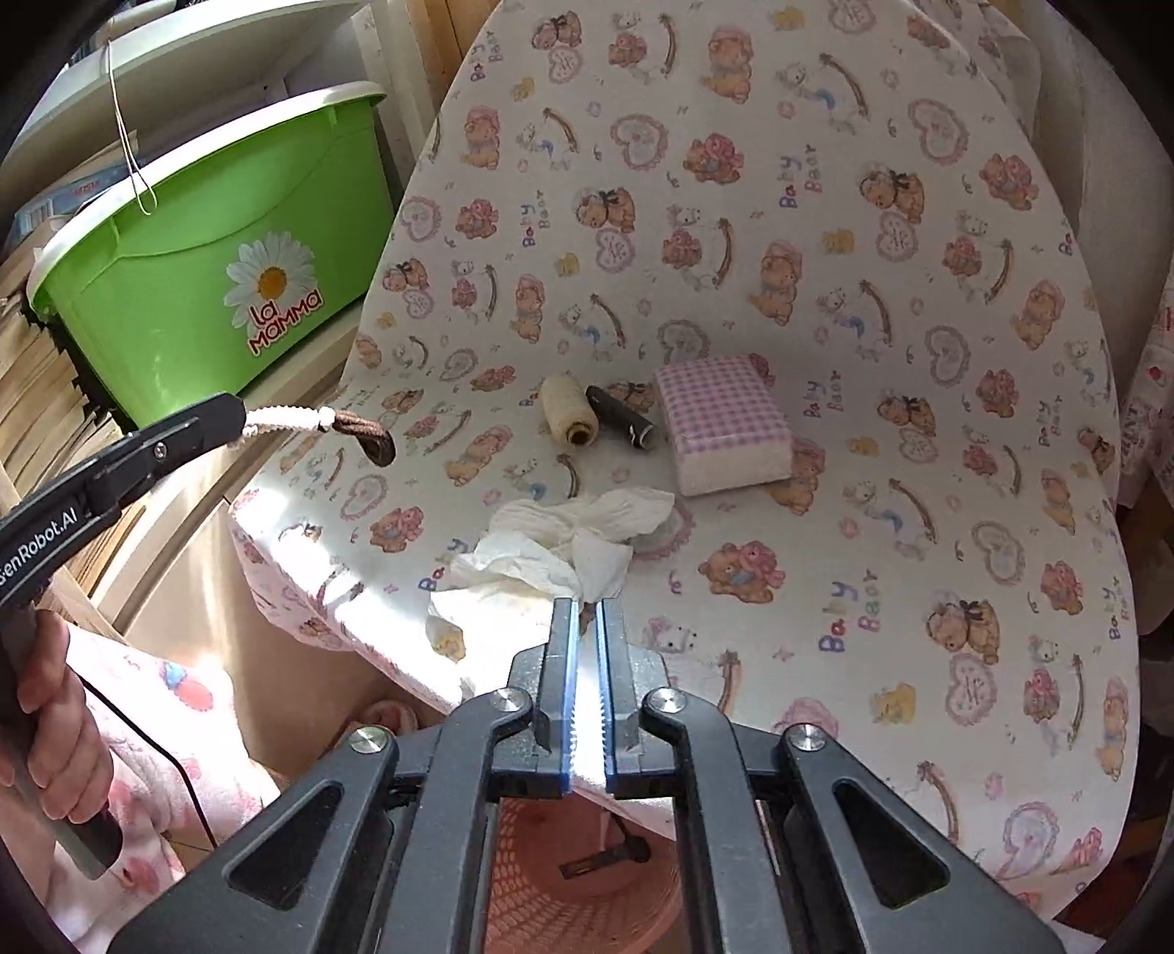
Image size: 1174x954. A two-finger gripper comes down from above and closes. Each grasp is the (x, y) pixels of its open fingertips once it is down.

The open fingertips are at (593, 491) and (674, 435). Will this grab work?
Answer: No

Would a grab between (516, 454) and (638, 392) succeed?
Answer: Yes

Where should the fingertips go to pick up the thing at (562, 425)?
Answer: [[539, 456], [627, 401]]

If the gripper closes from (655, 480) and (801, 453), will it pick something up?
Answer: Yes

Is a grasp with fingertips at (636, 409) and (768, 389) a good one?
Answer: Yes

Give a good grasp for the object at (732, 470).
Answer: [[641, 469], [813, 460]]

